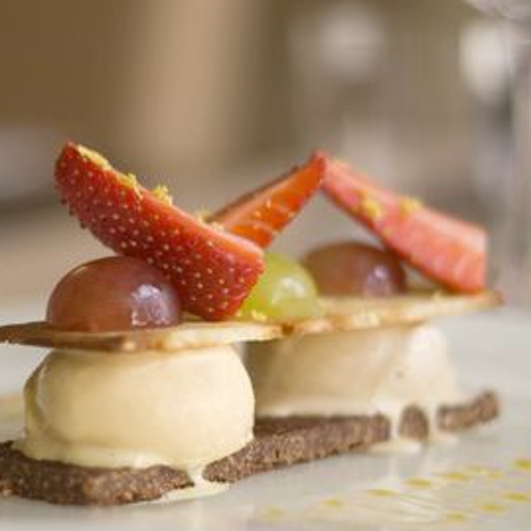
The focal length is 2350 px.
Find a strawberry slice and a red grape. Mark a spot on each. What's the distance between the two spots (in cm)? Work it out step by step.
Strawberry slice: at (158, 233), depth ~ 39.1 cm
Red grape: at (113, 297), depth ~ 38.5 cm
Difference across the image ~ 1.3 cm
Depth difference = 39.1 - 38.5 = 0.6 cm
Straight-line distance = sqrt(difference across the image**2 + depth difference**2) = sqrt(1.3**2 + 0.6**2) = 1.4 cm
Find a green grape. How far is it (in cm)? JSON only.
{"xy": [281, 293], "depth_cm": 41.7}
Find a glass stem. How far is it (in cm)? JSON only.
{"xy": [528, 184], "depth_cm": 59.3}
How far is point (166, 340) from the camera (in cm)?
38.3
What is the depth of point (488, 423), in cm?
46.1
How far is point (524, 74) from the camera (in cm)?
59.8
